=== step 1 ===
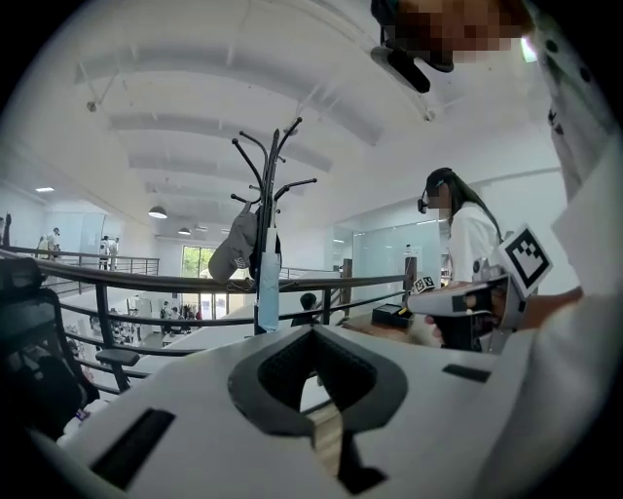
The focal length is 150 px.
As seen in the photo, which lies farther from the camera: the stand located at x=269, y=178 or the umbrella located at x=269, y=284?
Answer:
The stand
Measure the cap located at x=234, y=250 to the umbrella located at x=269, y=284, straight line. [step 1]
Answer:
16.4 centimetres
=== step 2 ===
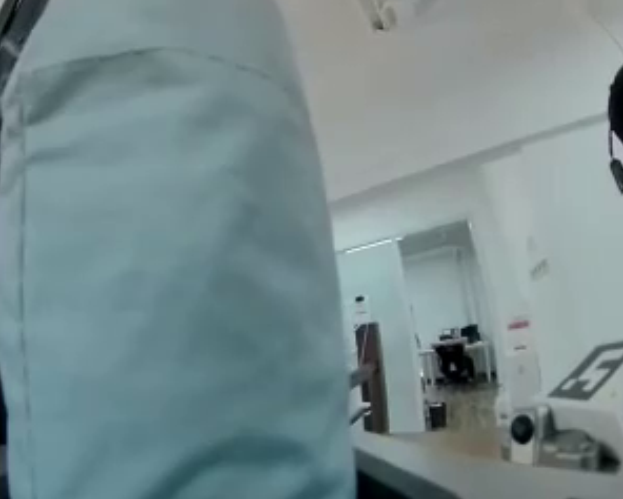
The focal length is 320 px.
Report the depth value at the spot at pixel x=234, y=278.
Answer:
5.9 centimetres
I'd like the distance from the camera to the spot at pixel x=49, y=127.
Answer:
4.8 centimetres
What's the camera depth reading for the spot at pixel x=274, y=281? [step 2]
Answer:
6.7 centimetres
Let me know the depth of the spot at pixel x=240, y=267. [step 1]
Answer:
48.0 centimetres
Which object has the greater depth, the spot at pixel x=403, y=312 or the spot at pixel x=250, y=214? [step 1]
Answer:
The spot at pixel x=403, y=312
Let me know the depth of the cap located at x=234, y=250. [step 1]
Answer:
46.4 centimetres
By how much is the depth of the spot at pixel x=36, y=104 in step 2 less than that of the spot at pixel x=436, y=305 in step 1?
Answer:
9.1 centimetres
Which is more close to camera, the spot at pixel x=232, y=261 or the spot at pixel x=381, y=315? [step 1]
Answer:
The spot at pixel x=232, y=261
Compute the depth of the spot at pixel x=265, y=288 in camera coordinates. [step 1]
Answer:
46.5 centimetres
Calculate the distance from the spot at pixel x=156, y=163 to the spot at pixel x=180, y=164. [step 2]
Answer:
0.4 centimetres
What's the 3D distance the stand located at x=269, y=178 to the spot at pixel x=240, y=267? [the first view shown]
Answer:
37.1 centimetres
